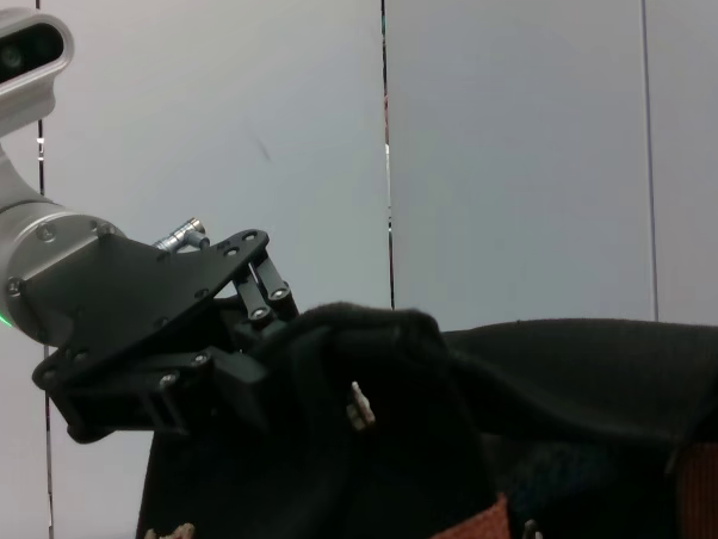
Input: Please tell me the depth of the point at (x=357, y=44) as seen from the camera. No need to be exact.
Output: Close to 0.87 meters.
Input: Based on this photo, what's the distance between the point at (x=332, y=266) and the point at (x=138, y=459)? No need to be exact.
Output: Roughly 0.30 meters in a straight line.
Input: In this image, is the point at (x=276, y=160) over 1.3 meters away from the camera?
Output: No.
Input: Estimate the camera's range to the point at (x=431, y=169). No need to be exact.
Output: Roughly 0.83 meters.
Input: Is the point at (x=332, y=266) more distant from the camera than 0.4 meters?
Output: Yes.
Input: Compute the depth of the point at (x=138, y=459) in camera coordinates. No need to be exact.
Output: About 0.78 meters.
